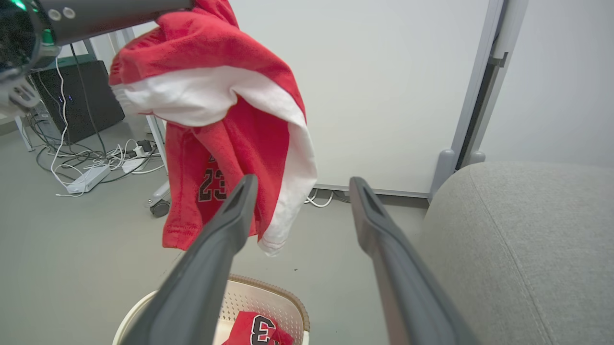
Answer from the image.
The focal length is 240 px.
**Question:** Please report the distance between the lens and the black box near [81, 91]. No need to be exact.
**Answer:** about 157 cm

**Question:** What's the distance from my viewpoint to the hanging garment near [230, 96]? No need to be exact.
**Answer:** about 13 cm

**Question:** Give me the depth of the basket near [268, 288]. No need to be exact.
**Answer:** about 42 cm

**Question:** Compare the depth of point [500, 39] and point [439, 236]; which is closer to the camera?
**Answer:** point [439, 236]

